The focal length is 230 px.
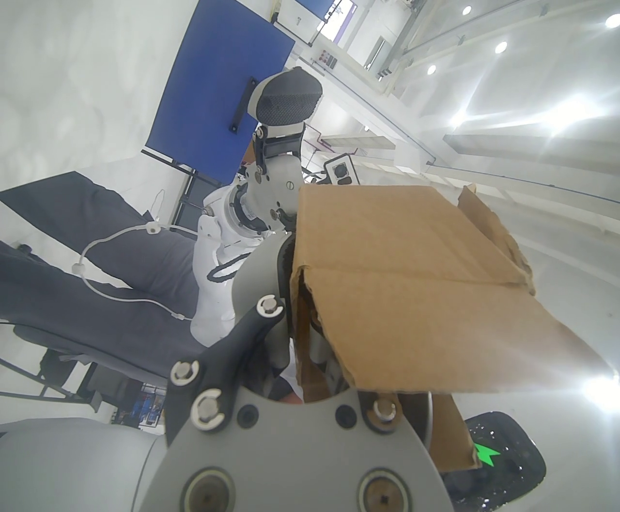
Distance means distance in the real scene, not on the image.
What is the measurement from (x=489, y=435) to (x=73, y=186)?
110.2 centimetres

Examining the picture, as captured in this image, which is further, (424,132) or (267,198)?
(424,132)

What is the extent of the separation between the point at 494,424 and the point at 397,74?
8.24 meters

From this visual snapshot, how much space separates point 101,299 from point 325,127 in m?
10.11

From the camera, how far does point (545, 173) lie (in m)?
4.79

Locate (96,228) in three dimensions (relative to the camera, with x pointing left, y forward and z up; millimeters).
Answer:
(503, 546, 67)

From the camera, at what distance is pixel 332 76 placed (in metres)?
5.97

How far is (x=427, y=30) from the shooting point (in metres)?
5.54

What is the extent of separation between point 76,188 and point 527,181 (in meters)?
7.56

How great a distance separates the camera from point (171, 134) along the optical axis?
57.1 centimetres

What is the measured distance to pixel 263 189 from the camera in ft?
0.76

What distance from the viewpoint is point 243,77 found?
1.835 feet

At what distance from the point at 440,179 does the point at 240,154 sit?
8699 mm

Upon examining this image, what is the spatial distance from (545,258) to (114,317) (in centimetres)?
819.3

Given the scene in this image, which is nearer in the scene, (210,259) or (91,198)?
(210,259)

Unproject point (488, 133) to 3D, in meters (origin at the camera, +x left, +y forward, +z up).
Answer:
(-4.760, 5.586, 3.119)

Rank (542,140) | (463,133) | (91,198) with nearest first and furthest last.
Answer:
(91,198)
(542,140)
(463,133)

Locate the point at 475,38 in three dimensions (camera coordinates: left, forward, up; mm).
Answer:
(-3500, 4178, 4372)

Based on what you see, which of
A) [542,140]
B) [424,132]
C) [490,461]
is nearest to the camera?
[490,461]

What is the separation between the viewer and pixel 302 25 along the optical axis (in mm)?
4838

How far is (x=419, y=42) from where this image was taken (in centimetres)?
573.3

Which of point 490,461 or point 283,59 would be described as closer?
point 490,461

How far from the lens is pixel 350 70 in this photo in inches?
236.00
